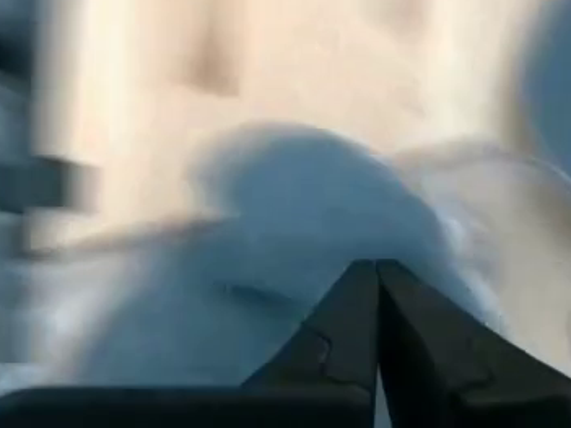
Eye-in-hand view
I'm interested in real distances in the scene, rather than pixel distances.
Quick check: how far is pixel (168, 168) from pixel (387, 20)? Answer: 126 mm
Camera distance of pixel (168, 168)? Answer: 260 mm
Is the camera closer to pixel (496, 178) than to pixel (103, 31)? Reply YES or NO. Answer: YES
For this image, determine the depth of pixel (526, 248). Answer: 226 mm
Is pixel (46, 114) more in the foreground than pixel (387, 20)? Reply YES or NO. Answer: NO
Give me the depth of pixel (200, 131). Answer: 256 mm
What distance is there between pixel (496, 178) and pixel (46, 114)? Answer: 223 mm
